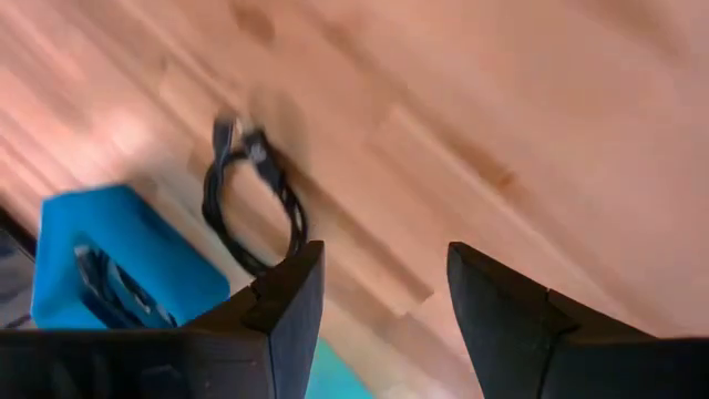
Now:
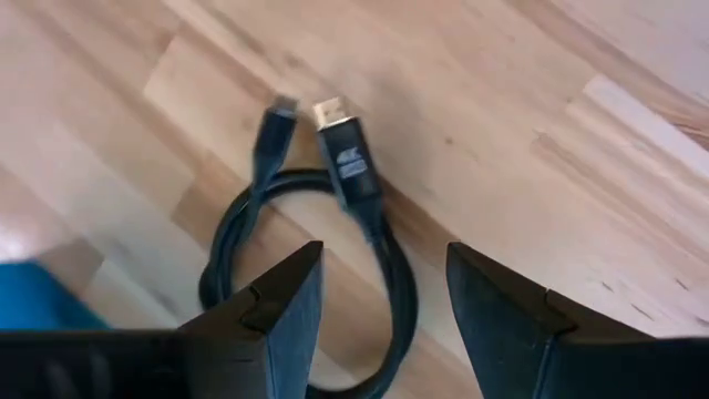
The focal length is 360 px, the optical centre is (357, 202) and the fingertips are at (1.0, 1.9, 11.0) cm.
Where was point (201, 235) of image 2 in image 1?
[200, 178]
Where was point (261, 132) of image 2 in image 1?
[214, 132]
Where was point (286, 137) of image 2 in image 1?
[228, 136]
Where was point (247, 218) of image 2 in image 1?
[218, 177]
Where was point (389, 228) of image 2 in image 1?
[286, 184]
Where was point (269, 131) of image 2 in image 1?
[218, 134]
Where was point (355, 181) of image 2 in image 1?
[262, 164]
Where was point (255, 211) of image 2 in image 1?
[221, 173]
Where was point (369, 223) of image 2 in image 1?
[272, 183]
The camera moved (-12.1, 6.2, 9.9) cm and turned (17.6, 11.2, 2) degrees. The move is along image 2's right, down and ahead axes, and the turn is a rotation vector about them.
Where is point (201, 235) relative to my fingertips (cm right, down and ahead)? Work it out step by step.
Match in image 1: (200, 178)
Lens distortion: small
With the camera's turn undone = (200, 178) rotated by (-17.6, -11.2, -2) degrees = (101, 302)
Disparity in x = 101 - 201 = -100 px
Pixels from centre = 101 - 357 = -256 px
Depth = (focal length · move right - pixels from centre · move ahead) / disparity = (360 · (-12.1) - (-256) · 9.9) / (-100) = (-4356 - (-2534.4)) / (-100) = -1821.6 / (-100) = 18.2 cm
Right of the camera = (x - centre x) · depth / focal length = (201 - 357) · 18.2 / 360 = -7.9 cm
Down from the camera = (y - centre y) · depth / focal length = (235 - 202) · 18.2 / 360 = 1.7 cm
From the fingertips = (right, down, depth) - fingertips = (-7.9, 1.7, 18.2) - (1.0, 1.9, 11.0) = (-8.9, -0.2, 7.2) cm
Would closing now pinch that exact spot? no
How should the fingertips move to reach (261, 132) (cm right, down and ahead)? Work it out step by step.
Match in image 1: (214, 132)
Lens distortion: small
With the camera's turn undone = (214, 132) rotated by (-17.6, -11.2, -2) degrees = (126, 249)
Disparity in x = 126 - 261 = -135 px
Pixels from centre = 126 - 357 = -231 px
Depth = (focal length · move right - pixels from centre · move ahead) / disparity = (360 · (-12.1) - (-231) · 9.9) / (-135) = (-4356 - (-2286.9)) / (-135) = -2069.1 / (-135) = 15.3 cm
Right of the camera = (x - centre x) · depth / focal length = (261 - 357) · 15.3 / 360 = -4.1 cm
Down from the camera = (y - centre y) · depth / focal length = (132 - 202) · 15.3 / 360 = -3.0 cm
From the fingertips = (right, down, depth) - fingertips = (-4.1, -3.0, 15.3) - (1.0, 1.9, 11.0) = (-5.1, -4.9, 4.3) cm
Would closing now pinch that exact spot? no
